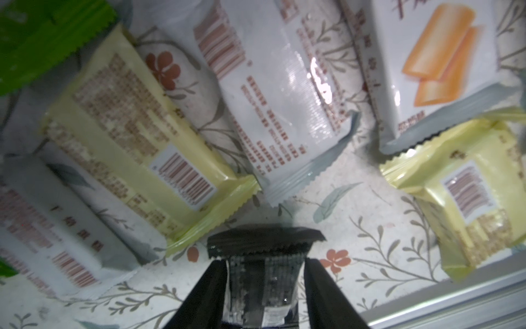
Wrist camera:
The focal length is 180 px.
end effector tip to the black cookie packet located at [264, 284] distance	0.008 meters.
